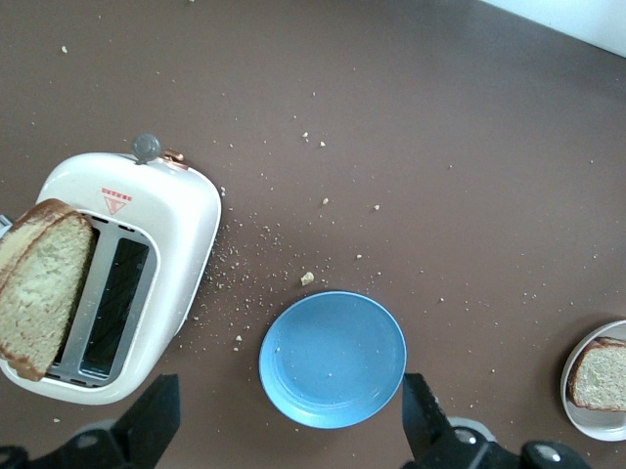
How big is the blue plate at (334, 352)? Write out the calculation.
Real size ≈ 19.6 cm
Edges: (259, 360), (405, 360)
Apparent size = 405 - 259 = 146 px
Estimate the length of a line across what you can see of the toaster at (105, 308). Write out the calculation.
Real size ≈ 24.2 cm
Edges: (84, 404), (145, 134)
Apparent size = sqrt((145 - 84)^2 + (404 - 134)^2) = 277 px
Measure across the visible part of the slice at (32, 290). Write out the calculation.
Real size ≈ 12.8 cm
Edges: (10, 365), (60, 201)
Apparent size = sqrt((60 - 10)^2 + (365 - 201)^2) = 171 px
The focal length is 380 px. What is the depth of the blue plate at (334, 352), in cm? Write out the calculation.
Depth = focal length * real size / apparent size = 380 * 19.6 / 146 = 51.0 cm
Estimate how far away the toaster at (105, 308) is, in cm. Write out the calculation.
Depth = focal length * real size / apparent size = 380 * 24.2 / 277 = 33.2 cm
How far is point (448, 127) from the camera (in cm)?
48.8
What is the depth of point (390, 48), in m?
0.463
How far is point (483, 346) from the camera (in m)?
0.549
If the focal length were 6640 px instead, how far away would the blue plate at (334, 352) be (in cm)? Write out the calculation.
Depth = focal length * real size / apparent size = 6640 * 19.6 / 146 = 891.4 cm
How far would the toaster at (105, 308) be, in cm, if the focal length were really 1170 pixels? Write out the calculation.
Depth = focal length * real size / apparent size = 1170 * 24.2 / 277 = 102.2 cm
